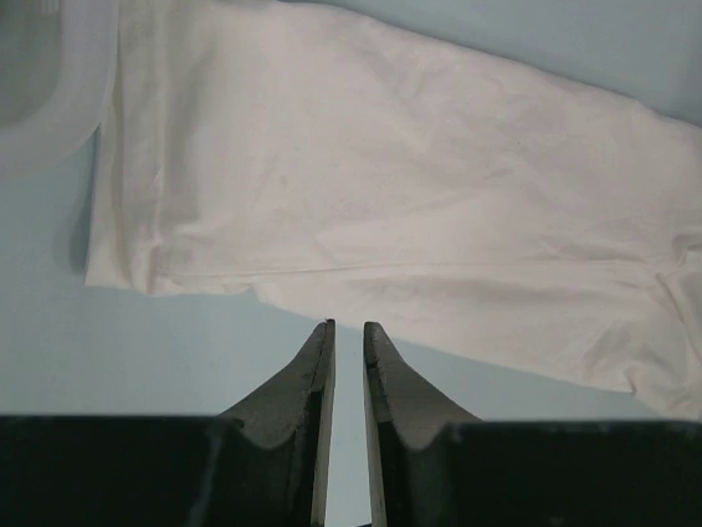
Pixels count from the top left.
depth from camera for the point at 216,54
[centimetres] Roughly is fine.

The camera is 21 centimetres from the point at 216,54.

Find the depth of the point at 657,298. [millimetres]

About 440 millimetres from the camera.

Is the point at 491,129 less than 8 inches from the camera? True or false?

false

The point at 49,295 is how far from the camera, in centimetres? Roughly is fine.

That's 25 centimetres.

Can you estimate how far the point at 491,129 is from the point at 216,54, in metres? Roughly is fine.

Close to 0.18 metres.

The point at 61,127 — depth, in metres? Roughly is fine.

Estimated at 0.14 metres.

